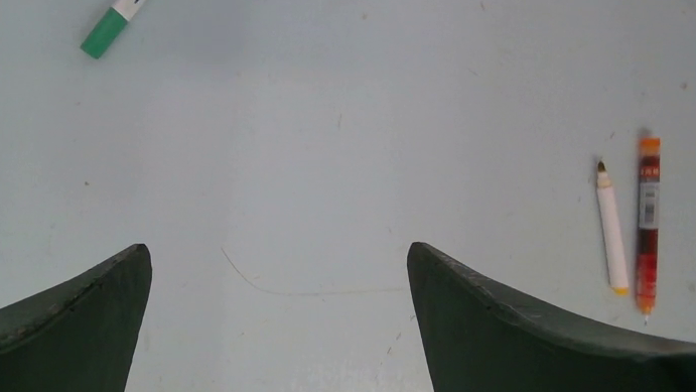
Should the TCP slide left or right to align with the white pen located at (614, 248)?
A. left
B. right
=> B
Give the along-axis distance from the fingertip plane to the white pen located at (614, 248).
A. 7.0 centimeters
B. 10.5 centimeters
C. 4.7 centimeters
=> A
